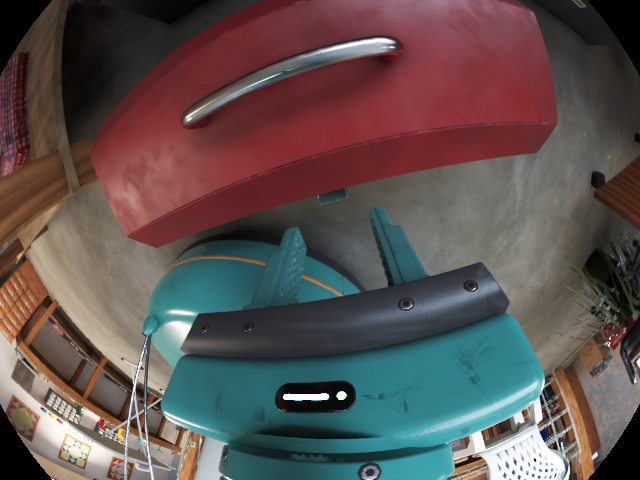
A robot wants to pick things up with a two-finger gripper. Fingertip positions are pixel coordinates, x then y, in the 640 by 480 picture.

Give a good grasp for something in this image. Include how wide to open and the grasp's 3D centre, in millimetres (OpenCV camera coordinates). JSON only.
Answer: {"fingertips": [[278, 54], [295, 102]], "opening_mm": 34, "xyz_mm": [-19, -95, 101]}

